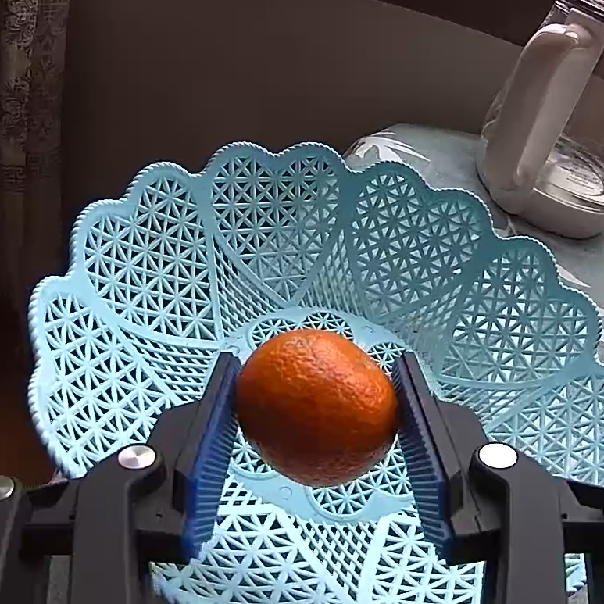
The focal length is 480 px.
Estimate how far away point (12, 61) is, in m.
0.60
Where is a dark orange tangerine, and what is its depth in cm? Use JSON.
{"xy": [317, 407], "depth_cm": 9.6}
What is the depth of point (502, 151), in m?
0.32
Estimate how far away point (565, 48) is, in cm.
26.6
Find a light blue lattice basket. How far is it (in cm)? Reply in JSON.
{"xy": [179, 251], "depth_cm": 20.1}
